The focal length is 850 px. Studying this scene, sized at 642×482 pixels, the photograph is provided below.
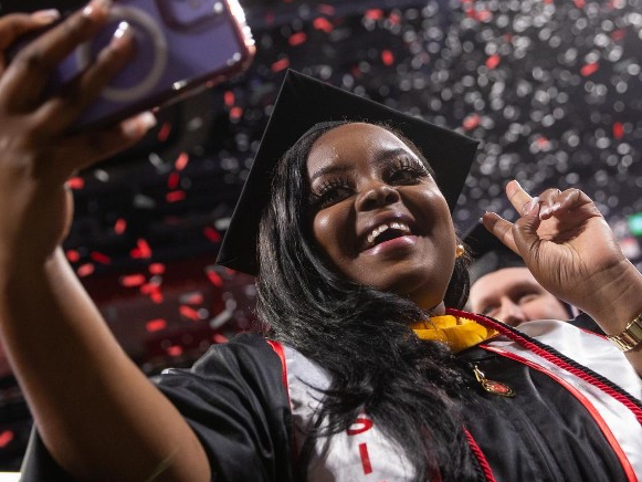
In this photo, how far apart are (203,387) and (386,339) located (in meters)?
0.30

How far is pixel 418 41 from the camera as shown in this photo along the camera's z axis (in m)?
8.60

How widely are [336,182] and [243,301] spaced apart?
8.33m

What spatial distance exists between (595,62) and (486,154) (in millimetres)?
1894

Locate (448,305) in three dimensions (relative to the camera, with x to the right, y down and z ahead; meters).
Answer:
(0.25, 0.13, 1.68)

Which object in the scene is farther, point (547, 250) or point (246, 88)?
point (246, 88)

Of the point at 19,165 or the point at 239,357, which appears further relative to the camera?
the point at 239,357

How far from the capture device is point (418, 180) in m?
1.51

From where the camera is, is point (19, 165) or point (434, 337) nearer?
point (19, 165)

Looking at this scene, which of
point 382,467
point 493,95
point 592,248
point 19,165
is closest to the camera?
point 19,165

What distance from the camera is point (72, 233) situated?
9710 millimetres

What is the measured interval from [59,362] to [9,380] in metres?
12.2

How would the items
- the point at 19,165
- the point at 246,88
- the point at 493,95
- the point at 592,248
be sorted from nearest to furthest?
the point at 19,165, the point at 592,248, the point at 246,88, the point at 493,95

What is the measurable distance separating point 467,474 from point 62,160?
656 mm

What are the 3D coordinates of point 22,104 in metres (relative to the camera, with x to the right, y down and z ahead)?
(-0.28, -0.13, 0.83)

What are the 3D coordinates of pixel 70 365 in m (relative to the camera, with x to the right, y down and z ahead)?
(-0.25, 0.12, 0.87)

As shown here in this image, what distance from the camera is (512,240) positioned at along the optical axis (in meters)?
1.47

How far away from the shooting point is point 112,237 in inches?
424

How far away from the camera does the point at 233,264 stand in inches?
68.5

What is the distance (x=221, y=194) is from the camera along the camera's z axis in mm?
10489

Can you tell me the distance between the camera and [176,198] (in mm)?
10378

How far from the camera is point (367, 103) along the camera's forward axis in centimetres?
170

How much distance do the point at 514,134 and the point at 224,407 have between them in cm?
1006
